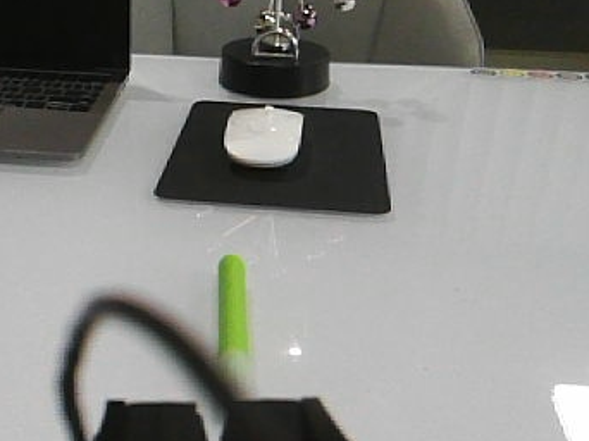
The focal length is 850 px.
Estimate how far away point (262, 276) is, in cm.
50.0
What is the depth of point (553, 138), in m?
0.70
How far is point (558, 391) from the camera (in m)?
0.41
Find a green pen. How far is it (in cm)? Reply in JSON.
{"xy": [233, 271], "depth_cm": 47.3}
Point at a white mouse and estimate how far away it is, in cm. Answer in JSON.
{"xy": [264, 133], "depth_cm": 64.4}
